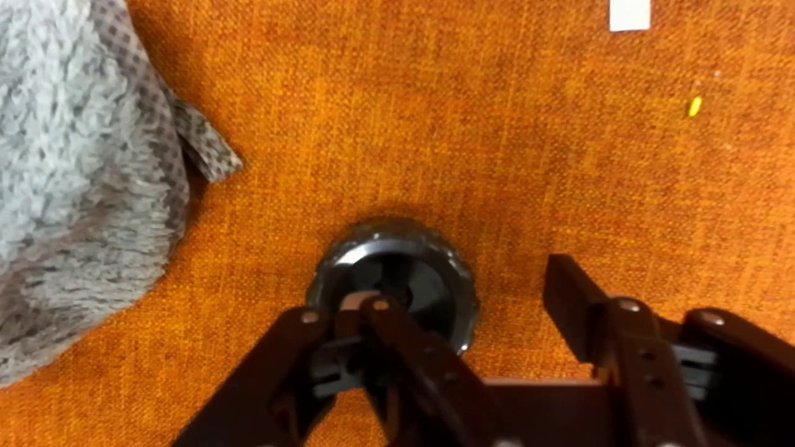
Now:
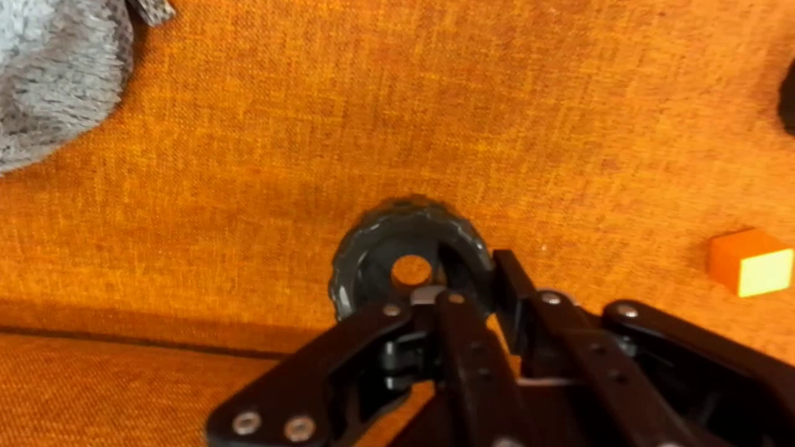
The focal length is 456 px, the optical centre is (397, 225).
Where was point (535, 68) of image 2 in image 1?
[709, 215]
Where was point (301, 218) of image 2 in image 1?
hidden
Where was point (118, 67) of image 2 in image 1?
[166, 237]
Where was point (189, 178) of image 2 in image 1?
hidden
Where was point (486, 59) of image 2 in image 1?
[641, 205]
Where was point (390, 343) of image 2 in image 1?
on the gripper
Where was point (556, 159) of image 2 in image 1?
hidden
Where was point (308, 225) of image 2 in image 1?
hidden
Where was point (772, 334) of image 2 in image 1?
out of view
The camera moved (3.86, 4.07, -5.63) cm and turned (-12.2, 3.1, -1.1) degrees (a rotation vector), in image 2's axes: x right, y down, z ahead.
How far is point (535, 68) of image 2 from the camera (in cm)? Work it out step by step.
Match in image 1: (709, 215)
Lens distortion: small
With the camera's turn undone = (709, 215) rotated by (12.2, -3.1, 1.1) degrees = (682, 124)
Shift in x = 682 - 535 = 147 px
Pixels from centre = 682 - 397 = 285 px
Depth = (focal length × move right - pixels from centre × move ahead) / shift = (456 × 3.86 - 285 × (-5.63)) / 147 = (1760.16 - (-1604.55)) / 147 = 3364.71 / 147 = 22.9 cm
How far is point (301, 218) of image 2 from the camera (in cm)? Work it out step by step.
Match in image 1: hidden, so can't triangulate
Depth by eye ≈ 25.7 cm
